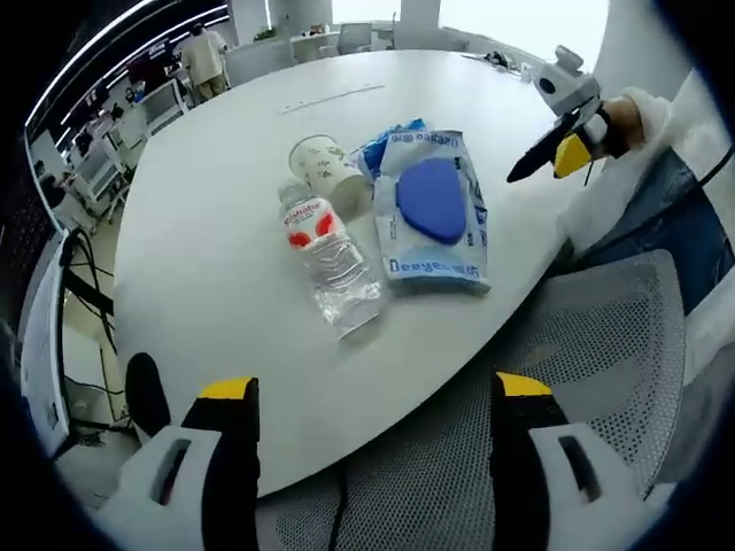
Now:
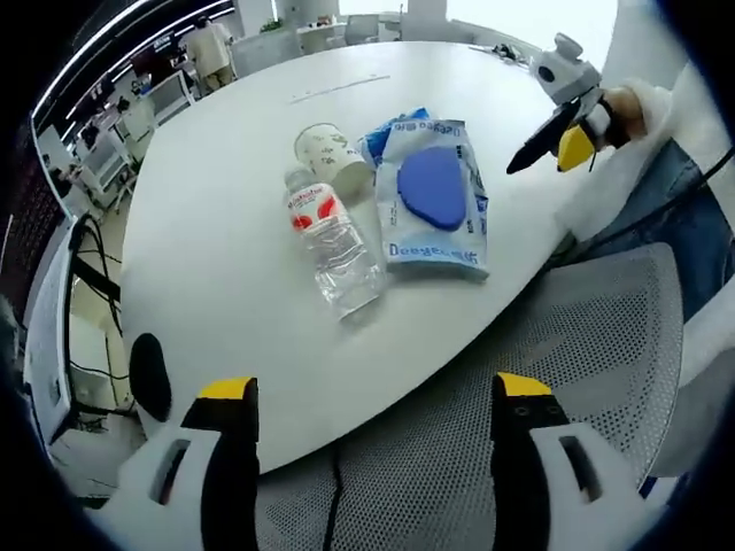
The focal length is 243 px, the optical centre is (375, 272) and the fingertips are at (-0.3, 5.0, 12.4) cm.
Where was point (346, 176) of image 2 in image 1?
[343, 189]
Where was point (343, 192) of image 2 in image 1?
[341, 206]
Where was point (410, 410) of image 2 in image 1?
[416, 428]
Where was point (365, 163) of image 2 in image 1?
[363, 176]
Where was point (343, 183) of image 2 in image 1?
[341, 196]
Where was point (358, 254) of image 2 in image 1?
[359, 273]
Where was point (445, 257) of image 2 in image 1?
[447, 271]
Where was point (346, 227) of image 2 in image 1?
[345, 244]
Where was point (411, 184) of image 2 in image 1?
[410, 197]
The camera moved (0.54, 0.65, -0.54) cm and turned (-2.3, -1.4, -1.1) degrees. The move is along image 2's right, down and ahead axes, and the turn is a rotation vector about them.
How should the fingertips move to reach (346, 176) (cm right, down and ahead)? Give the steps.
In image 1: (343, 189)
Lens distortion: small
Without the rotation = (343, 189) rotated by (2.3, 1.4, 1.1) degrees = (350, 178)
Parallax in x = 350 - 346 = 4 px, too small to triangulate
Estimated depth ≈ 24.9 cm
Right of the camera ≈ -3.2 cm
Down from the camera ≈ -10.5 cm
Offset = (right, down, depth) - fingertips = (-3.2, -10.5, 24.9) - (-0.3, 5.0, 12.4) = (-2.9, -15.5, 12.5) cm
Would the fingertips close on that exact spot? no
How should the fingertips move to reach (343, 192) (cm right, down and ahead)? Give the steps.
In image 1: (341, 206)
Lens distortion: small
Without the rotation = (341, 206) rotated by (2.3, 1.4, 1.1) degrees = (348, 195)
Parallax in x = 348 - 343 = 5 px, too small to triangulate
Estimated depth ≈ 27.2 cm
Right of the camera ≈ -3.7 cm
Down from the camera ≈ -9.4 cm
Offset = (right, down, depth) - fingertips = (-3.7, -9.4, 27.2) - (-0.3, 5.0, 12.4) = (-3.4, -14.4, 14.8) cm
Would the fingertips close on that exact spot? no
